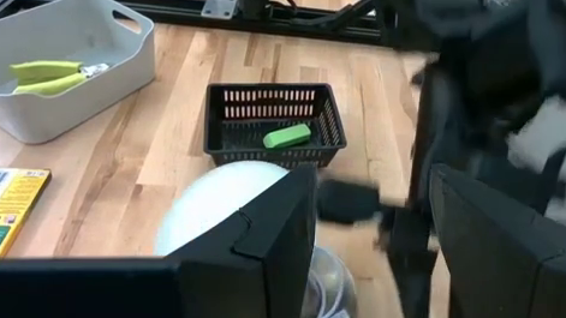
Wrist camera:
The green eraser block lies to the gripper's left.
